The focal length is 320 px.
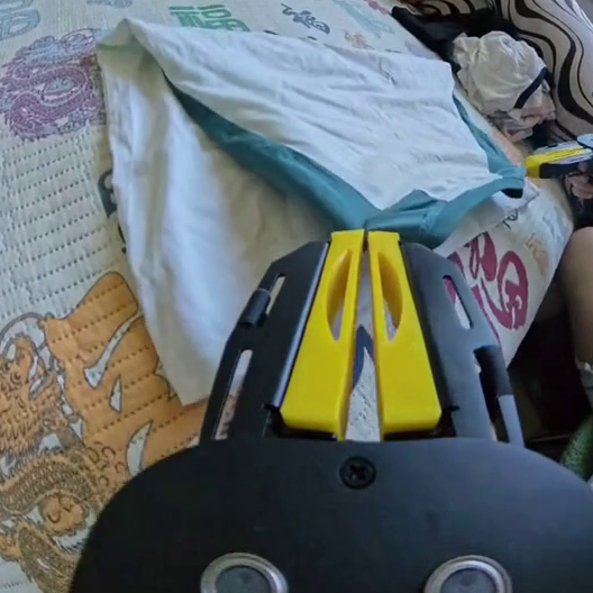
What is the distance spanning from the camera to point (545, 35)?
1.354 ft

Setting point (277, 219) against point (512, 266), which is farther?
point (512, 266)

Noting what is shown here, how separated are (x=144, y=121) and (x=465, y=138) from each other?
406mm

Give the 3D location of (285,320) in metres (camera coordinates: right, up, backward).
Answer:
(-0.003, -0.007, -0.088)

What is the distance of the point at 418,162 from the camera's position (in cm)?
30.3

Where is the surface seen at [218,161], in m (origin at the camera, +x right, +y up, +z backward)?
(-0.061, 0.097, -0.220)

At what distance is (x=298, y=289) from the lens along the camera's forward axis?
9.6 cm

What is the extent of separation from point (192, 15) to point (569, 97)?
0.757 metres

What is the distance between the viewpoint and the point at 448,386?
66 mm

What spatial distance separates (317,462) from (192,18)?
0.429m

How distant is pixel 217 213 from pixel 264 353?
0.149 metres

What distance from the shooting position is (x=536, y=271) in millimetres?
342

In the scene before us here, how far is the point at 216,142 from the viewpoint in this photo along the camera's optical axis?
0.734 ft

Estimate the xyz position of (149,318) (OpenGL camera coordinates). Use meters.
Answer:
(-0.082, -0.015, -0.171)

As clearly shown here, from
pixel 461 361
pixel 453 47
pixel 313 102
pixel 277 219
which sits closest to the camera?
pixel 461 361

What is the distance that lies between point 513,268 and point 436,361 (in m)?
0.331

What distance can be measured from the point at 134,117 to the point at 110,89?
42 mm

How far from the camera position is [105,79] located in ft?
0.668

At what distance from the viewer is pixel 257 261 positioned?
0.672 feet

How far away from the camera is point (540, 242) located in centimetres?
36.9

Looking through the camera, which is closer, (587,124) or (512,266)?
(512,266)

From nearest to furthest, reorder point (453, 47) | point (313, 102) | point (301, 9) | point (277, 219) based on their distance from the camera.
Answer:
point (277, 219)
point (313, 102)
point (301, 9)
point (453, 47)

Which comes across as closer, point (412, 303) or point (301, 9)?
point (412, 303)
